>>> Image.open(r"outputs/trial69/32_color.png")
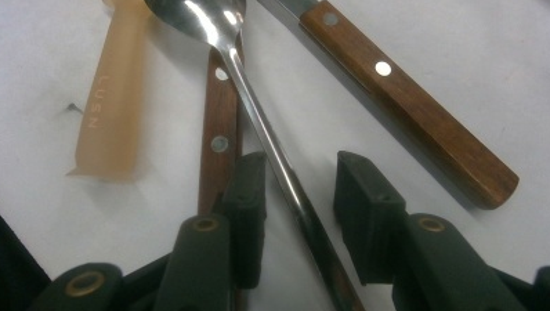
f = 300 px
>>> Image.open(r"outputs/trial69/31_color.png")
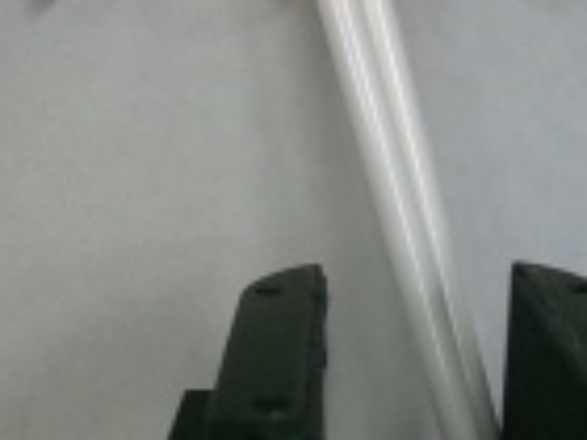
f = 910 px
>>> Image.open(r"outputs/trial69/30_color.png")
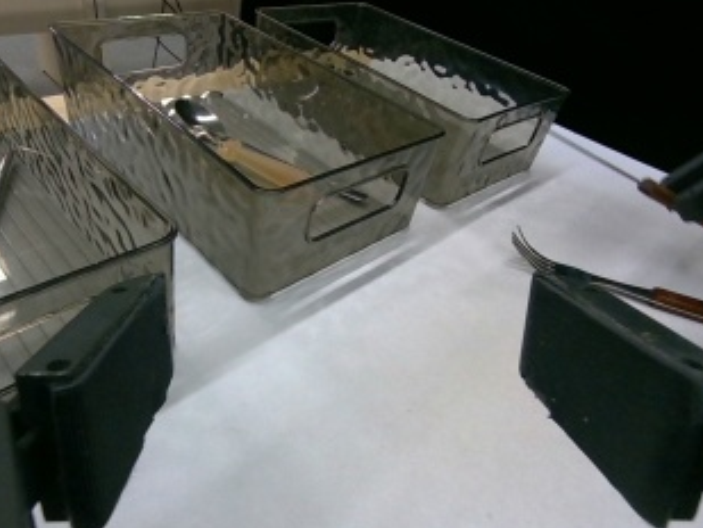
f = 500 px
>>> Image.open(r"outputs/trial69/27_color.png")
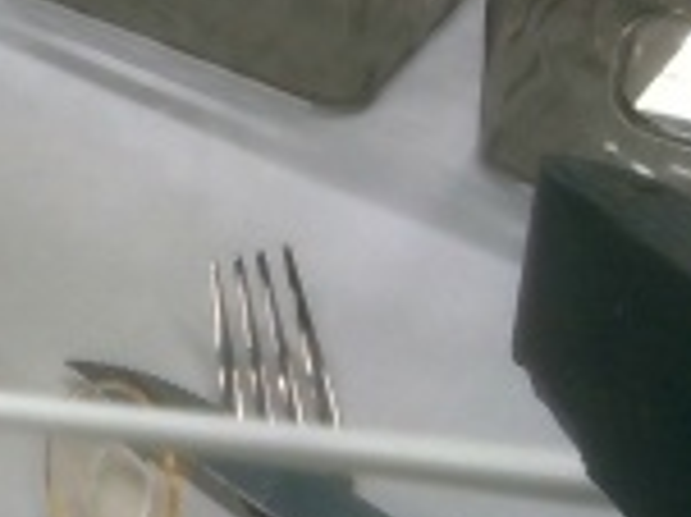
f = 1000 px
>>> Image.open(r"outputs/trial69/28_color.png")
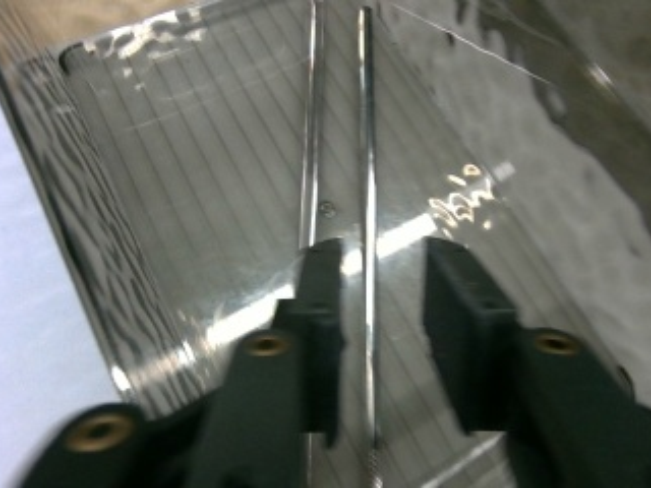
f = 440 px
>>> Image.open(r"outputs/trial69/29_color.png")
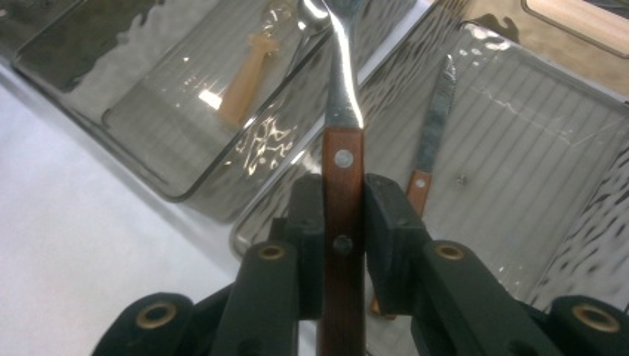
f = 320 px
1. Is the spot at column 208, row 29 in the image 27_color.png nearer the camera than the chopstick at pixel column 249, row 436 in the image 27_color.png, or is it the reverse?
The chopstick at pixel column 249, row 436 in the image 27_color.png
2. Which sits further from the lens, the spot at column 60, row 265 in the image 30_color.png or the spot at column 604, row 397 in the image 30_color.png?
The spot at column 60, row 265 in the image 30_color.png
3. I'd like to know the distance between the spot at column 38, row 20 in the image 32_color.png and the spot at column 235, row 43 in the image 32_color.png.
About 9.1 centimetres
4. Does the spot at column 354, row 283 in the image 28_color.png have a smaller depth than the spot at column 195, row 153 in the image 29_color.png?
Yes
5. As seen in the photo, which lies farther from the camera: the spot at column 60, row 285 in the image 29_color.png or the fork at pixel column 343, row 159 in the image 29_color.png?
The spot at column 60, row 285 in the image 29_color.png
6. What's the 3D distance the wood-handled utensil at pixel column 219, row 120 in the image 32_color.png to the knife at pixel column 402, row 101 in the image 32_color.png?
About 6.5 centimetres
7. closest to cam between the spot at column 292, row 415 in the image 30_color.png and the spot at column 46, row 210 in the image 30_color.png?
The spot at column 292, row 415 in the image 30_color.png
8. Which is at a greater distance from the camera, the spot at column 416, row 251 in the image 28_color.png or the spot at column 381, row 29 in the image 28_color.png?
The spot at column 381, row 29 in the image 28_color.png
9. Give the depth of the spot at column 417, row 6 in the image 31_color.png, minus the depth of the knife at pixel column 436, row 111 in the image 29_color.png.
-10.6 centimetres
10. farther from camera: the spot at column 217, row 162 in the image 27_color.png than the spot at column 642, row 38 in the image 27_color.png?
Yes
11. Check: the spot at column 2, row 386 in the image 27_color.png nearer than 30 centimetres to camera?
Yes
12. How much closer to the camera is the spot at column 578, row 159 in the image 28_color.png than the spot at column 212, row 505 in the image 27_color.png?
5.8 centimetres
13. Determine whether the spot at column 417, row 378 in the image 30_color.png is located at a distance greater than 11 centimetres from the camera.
Yes
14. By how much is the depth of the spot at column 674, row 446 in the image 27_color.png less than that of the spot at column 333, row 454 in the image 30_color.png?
13.4 centimetres
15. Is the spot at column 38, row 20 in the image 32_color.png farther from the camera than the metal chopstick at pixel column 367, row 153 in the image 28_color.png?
No
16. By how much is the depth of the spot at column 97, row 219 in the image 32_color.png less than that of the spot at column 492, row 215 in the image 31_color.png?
2.2 centimetres
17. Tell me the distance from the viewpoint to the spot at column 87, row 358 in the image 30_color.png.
About 6.3 centimetres
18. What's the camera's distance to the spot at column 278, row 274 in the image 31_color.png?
About 11.7 centimetres
